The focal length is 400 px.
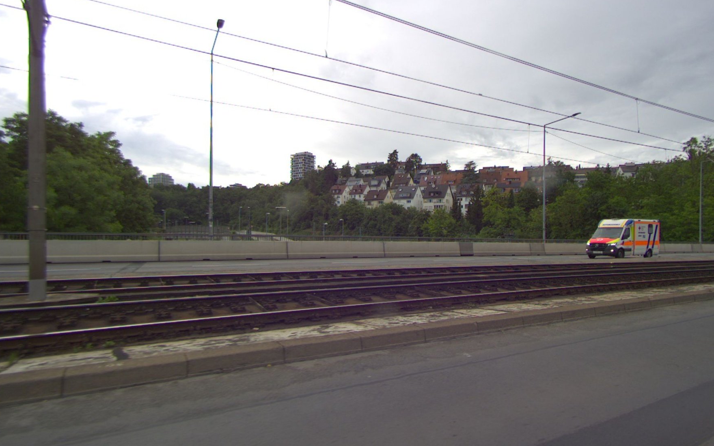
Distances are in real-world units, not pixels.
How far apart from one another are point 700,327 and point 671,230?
2440 inches

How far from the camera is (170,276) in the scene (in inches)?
419

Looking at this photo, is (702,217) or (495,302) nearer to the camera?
(495,302)

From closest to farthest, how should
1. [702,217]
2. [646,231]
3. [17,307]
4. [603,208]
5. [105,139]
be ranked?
[17,307]
[646,231]
[105,139]
[702,217]
[603,208]

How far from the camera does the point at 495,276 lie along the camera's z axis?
12.9 m

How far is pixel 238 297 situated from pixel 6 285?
18.5ft

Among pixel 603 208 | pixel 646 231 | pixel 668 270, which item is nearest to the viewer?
pixel 668 270

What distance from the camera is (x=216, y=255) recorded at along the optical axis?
19.0m

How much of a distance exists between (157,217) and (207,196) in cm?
1587

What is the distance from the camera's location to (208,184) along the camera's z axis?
21.5 meters

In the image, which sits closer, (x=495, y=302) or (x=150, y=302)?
(x=150, y=302)

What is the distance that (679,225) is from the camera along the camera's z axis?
184 ft

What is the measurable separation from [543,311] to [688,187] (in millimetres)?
68189

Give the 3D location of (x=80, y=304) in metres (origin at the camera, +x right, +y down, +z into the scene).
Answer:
(-4.46, 1.26, 6.39)

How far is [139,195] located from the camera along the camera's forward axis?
32455mm

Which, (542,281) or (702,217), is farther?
(702,217)

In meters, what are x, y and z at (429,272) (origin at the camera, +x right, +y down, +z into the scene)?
(2.39, 1.58, 13.23)

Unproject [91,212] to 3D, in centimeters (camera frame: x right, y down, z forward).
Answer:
(-1534, -58, 2305)

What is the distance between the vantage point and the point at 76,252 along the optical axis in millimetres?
16395

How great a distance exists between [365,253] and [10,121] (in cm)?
2481

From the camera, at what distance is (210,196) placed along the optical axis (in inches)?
855

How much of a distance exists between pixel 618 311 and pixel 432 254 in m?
17.2

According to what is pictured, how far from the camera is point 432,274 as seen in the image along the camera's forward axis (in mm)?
13315
